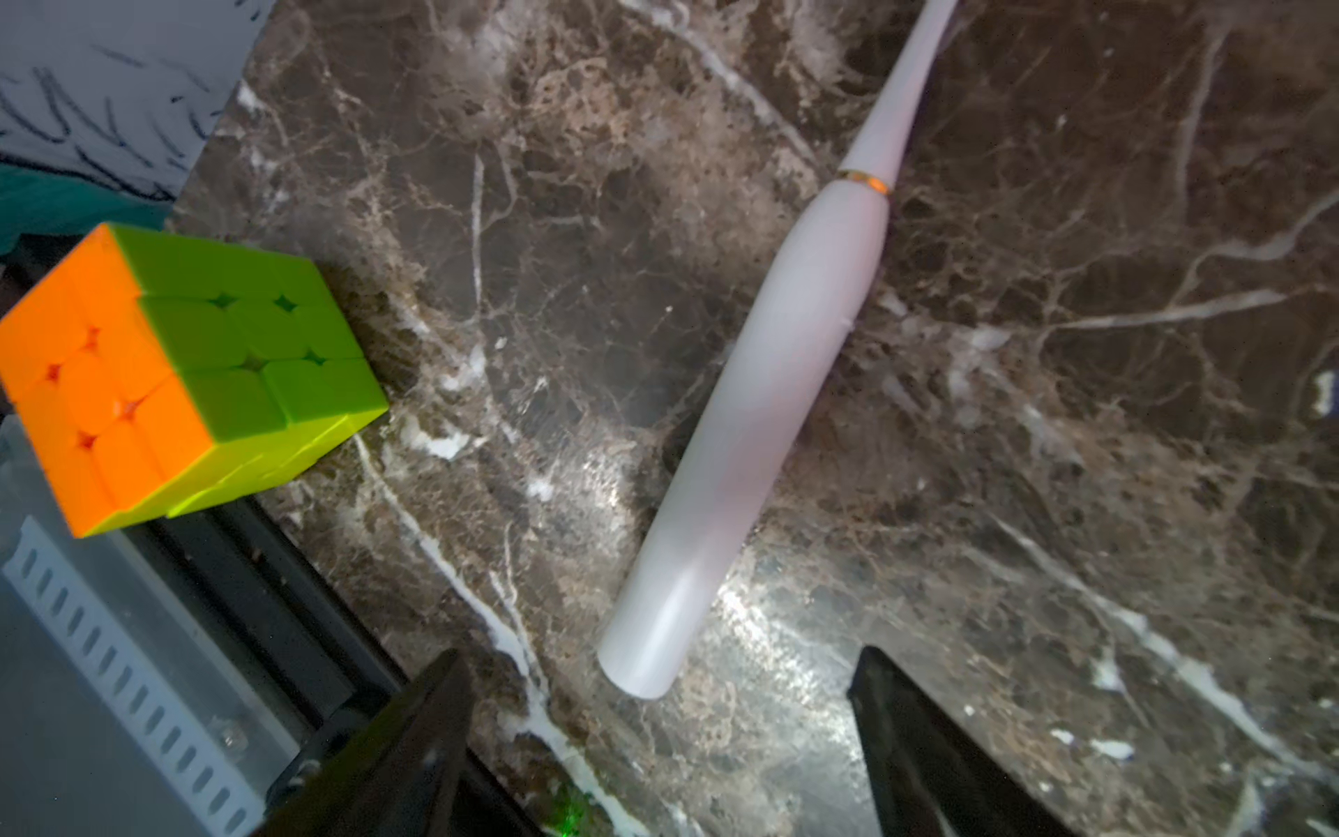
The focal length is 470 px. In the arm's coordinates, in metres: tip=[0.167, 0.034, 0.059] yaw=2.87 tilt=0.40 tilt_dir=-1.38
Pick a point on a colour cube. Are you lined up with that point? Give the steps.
Colour cube: pixel (183, 364)
Going straight down, the gripper lands at: (678, 599)
Error right in the image: about -0.112 m
Error up in the image: about 0.058 m
Image right, in the arm's axes = (cos(yaw), sin(yaw)) = (cos(2.87), sin(2.87)) = (-0.963, 0.268)
Image up, in the arm's axes = (-sin(yaw), cos(yaw)) = (-0.268, -0.963)
Move = error right * image right + error up * image up = -0.112 * (-0.963, 0.268) + 0.058 * (-0.268, -0.963) = (0.092, -0.086) m
Target = tip + move = (0.167, 0.034) + (0.092, -0.086) = (0.259, -0.052) m
Length of the move = sqrt(0.092^2 + (-0.086)^2) = 0.126 m
Lined up (within 0.02 m)? 0.126 >= 0.02, so no
